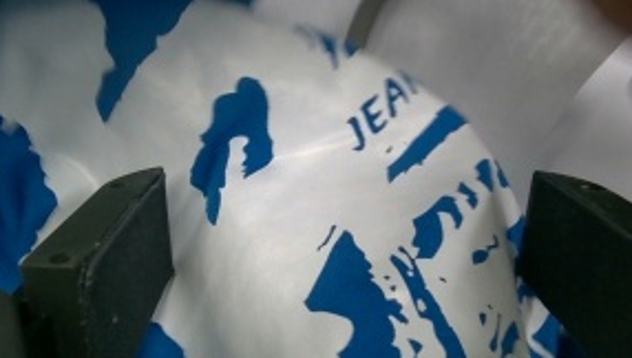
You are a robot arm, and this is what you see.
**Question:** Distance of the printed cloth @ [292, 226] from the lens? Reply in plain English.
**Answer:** The depth is 9.3 centimetres.

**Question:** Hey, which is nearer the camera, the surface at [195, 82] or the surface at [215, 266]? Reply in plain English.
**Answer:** That would be the surface at [215, 266].

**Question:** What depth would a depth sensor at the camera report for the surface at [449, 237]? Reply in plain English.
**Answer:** Close to 9.4 centimetres.

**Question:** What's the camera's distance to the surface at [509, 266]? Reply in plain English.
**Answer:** Close to 9.5 centimetres.

